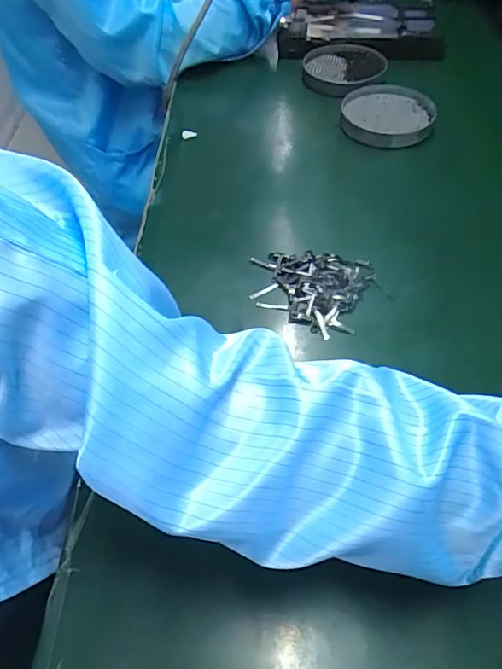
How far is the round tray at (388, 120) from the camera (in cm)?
62.8
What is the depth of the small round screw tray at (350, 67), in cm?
71.1
